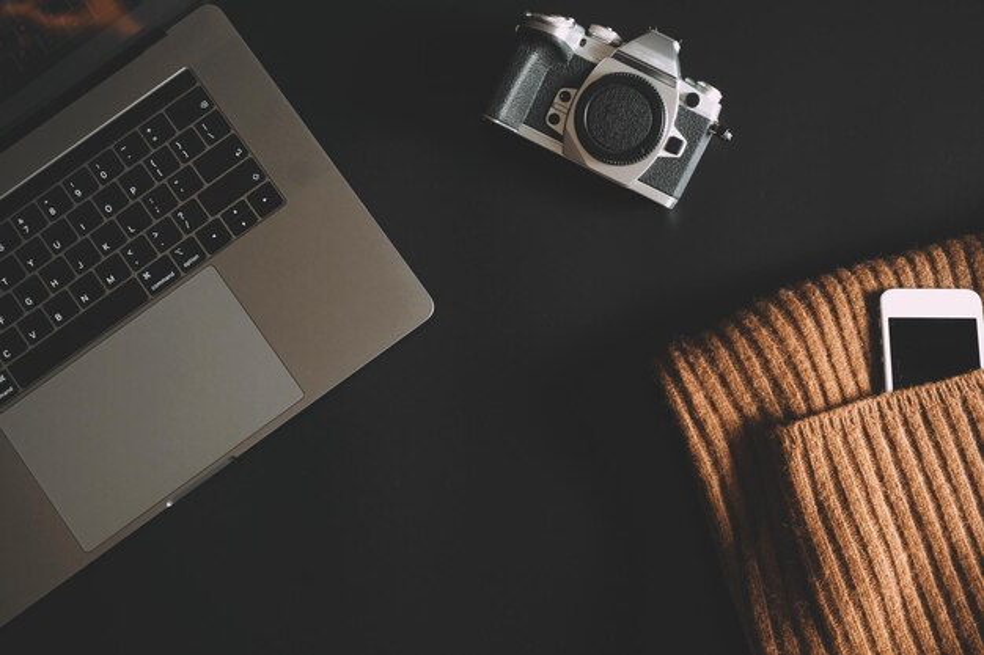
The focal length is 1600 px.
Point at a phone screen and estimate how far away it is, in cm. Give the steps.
Location: (932, 349)
Endpoints: (892, 357), (976, 343)
Span in the image = √((976 - 892)² + (357 - 343)²) = 85 px
True span ≈ 5.0 cm
Depth = focal length · true span / span in the image = 1600 · 5.0 / 85 = 94.1 cm
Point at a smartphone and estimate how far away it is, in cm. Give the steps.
Location: (931, 335)
Endpoints: (884, 358), (983, 310)
Span in the image = √((983 - 884)² + (358 - 310)²) = 110 px
True span ≈ 6.4 cm
Depth = focal length · true span / span in the image = 1600 · 6.4 / 110 = 93.1 cm
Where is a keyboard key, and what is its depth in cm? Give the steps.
Location: (77, 335)
Endpoints: (14, 379), (142, 289)
Span in the image = √((142 - 14)² + (379 - 289)²) = 156 px
True span ≈ 9.1 cm
Depth = focal length · true span / span in the image = 1600 · 9.1 / 156 = 93.3 cm
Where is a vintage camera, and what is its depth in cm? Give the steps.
Location: (609, 102)
Endpoints: (511, 62), (706, 146)
Span in the image = √((706 - 511)² + (146 - 62)²) = 212 px
True span ≈ 12.5 cm
Depth = focal length · true span / span in the image = 1600 · 12.5 / 212 = 94.3 cm
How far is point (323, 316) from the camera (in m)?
0.933
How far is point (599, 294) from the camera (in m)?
0.962
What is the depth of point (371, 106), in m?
0.975
